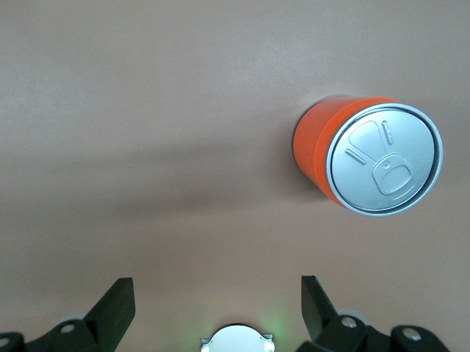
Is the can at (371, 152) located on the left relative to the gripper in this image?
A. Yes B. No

B

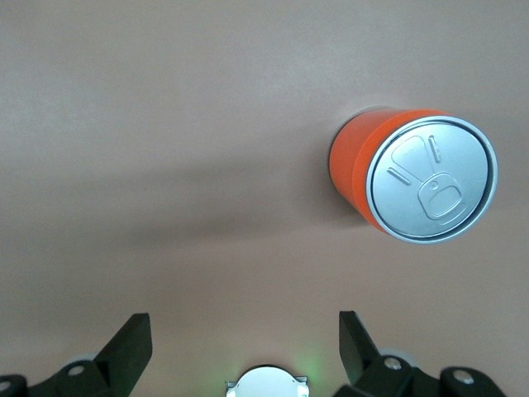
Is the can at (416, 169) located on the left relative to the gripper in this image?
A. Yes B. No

B

